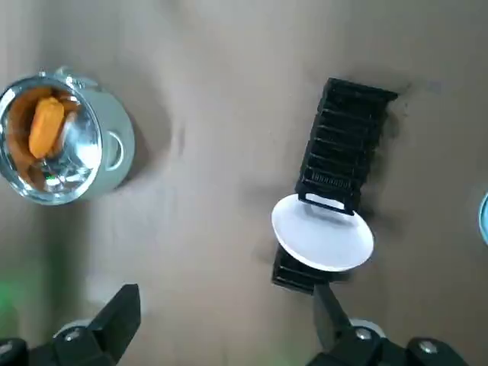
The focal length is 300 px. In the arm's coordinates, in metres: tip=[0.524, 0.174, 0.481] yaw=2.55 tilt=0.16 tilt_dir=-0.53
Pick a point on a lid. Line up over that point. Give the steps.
Lid: at (329, 240)
Where the gripper would land: (277, 181)
Offset right in the picture ≈ 0.099 m
Offset up in the picture ≈ -0.095 m
Picture right, in the arm's axes = (cos(yaw), sin(yaw)) = (cos(2.55), sin(2.55)) = (-0.830, 0.558)
Picture up, in the arm's axes = (-sin(yaw), cos(yaw)) = (-0.558, -0.830)
Move = offset right × picture right + offset up × picture up = 0.099 × (-0.830, 0.558) + (-0.095) × (-0.558, -0.830) = (-0.029, 0.134) m
Goal = tip + move = (0.524, 0.174) + (-0.029, 0.134) = (0.495, 0.308) m
Length of the move = √((-0.029)² + 0.134²) = 0.137 m
Already lined up (within 0.02 m)? 0.137 ≥ 0.02, so no
